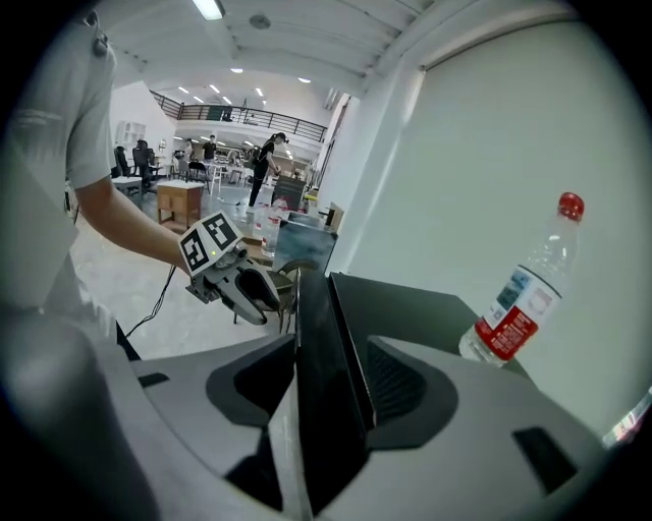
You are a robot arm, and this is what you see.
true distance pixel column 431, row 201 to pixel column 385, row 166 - 62cm.
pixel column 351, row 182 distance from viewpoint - 132cm.
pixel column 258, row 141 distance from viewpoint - 467cm.
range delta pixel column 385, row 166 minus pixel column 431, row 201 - 40cm.
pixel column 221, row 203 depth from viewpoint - 283cm.
